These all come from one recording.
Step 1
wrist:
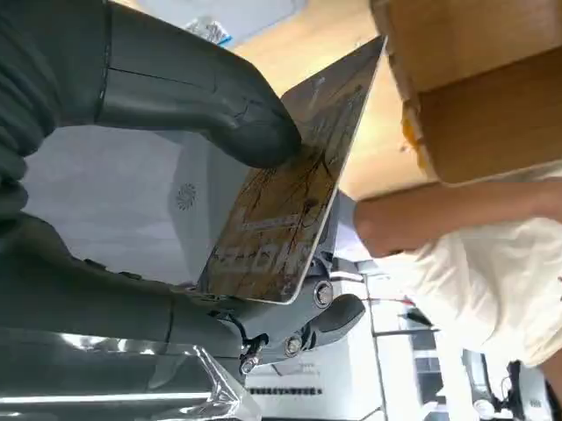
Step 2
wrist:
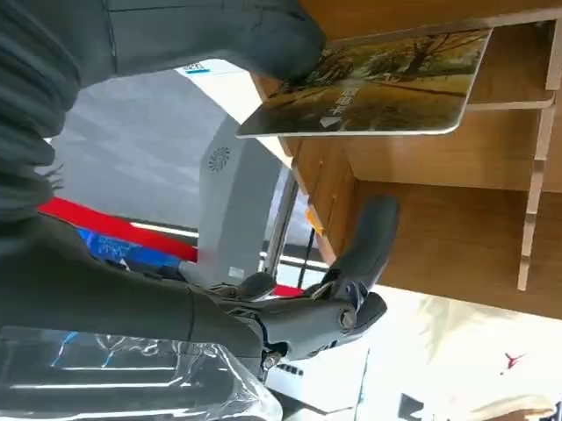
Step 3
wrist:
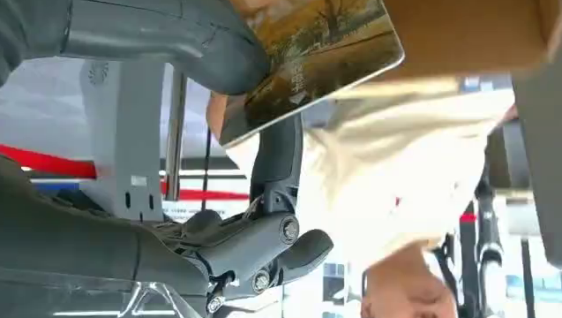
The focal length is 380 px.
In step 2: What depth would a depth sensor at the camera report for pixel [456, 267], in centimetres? 19.2
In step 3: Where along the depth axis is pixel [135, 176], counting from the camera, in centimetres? 116.2
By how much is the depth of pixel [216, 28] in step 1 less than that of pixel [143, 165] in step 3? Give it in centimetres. 96.2
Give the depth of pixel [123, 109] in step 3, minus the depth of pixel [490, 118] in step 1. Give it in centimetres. 94.1
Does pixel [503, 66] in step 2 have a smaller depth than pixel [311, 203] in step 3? yes
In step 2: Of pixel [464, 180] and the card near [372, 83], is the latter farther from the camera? no
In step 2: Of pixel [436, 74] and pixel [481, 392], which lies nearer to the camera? pixel [436, 74]
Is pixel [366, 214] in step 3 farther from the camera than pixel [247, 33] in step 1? yes
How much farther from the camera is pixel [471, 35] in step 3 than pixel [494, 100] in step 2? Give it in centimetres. 10.9
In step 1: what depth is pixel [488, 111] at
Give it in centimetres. 21.2
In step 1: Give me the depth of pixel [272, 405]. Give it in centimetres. 518.5
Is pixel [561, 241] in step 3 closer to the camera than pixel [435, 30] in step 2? no
